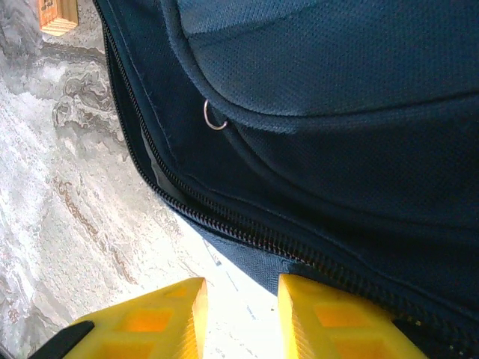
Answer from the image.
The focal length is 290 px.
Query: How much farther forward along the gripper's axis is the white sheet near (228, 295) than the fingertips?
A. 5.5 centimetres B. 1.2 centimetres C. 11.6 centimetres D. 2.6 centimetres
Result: A.
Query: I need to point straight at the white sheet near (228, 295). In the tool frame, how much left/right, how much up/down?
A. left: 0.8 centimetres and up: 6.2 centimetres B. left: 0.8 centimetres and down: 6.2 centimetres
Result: B.
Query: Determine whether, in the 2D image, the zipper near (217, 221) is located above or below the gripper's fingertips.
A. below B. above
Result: B.
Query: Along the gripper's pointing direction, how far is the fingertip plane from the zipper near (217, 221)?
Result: 1.2 centimetres.
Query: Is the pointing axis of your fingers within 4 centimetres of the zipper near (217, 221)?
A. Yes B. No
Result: A.
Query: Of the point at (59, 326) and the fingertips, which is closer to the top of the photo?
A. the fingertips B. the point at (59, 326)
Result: A.
